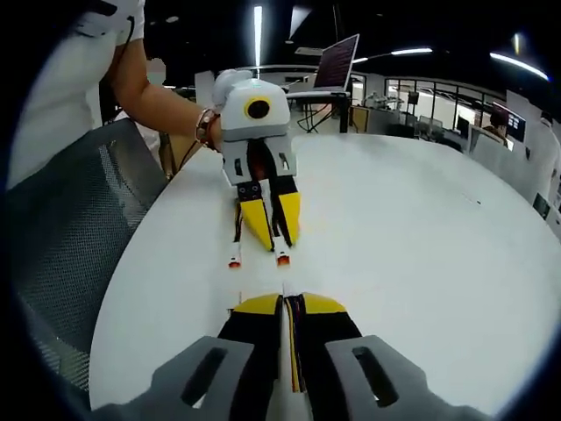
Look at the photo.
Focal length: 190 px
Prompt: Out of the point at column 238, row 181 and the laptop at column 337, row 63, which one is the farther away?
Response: The laptop at column 337, row 63

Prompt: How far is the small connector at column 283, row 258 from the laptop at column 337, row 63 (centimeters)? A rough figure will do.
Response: 71 centimeters

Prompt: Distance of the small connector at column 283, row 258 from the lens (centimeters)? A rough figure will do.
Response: 16 centimeters

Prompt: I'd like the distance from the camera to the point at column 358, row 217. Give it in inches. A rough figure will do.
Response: 8 inches

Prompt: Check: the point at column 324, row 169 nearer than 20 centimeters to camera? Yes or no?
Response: No

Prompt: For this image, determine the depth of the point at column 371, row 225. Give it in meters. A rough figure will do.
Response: 0.19 meters

